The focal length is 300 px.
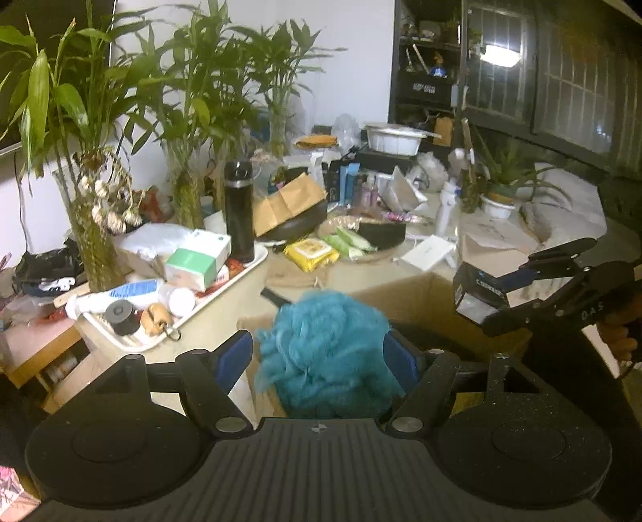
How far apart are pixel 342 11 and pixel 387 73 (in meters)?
0.472

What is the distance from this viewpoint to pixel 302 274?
649mm

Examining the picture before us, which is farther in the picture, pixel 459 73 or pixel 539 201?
pixel 539 201

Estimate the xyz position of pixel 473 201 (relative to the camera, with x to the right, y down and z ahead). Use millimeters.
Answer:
(933, -394, 1589)

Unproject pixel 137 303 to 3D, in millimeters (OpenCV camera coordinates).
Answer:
(-335, 67, 481)

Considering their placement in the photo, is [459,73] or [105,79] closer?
[105,79]

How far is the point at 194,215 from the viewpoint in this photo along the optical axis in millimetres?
675

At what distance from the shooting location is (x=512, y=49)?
146.6 cm

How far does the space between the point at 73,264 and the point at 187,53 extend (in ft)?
1.878

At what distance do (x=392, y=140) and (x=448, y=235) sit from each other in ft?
1.380

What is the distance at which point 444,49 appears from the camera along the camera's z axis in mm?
1152

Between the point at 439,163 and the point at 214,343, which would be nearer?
the point at 214,343

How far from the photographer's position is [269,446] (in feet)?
0.174

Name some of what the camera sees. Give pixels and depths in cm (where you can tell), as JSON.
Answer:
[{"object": "teal bath pouf", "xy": [327, 353]}, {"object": "white tray", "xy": [225, 289], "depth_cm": 59.4}, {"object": "black flask", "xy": [239, 209], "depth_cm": 62.6}]

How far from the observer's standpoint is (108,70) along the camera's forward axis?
34.3cm

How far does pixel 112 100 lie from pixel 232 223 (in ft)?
1.244

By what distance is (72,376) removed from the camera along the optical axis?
1.875 ft

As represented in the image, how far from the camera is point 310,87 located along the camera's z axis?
60.40 inches
